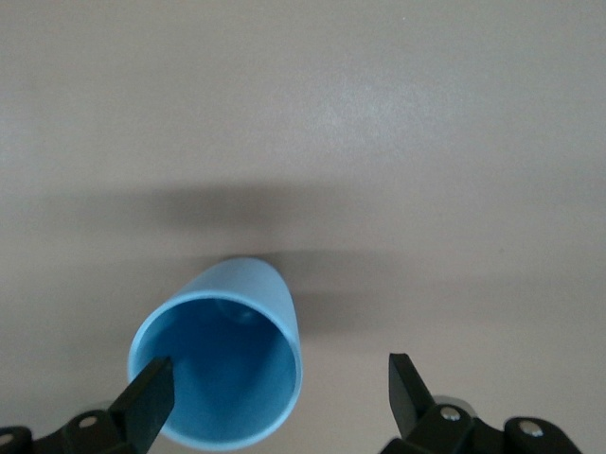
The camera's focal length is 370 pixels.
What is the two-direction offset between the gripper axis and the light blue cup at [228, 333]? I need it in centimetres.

left: 4.0; down: 2.0

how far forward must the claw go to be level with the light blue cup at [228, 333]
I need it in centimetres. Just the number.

8.1

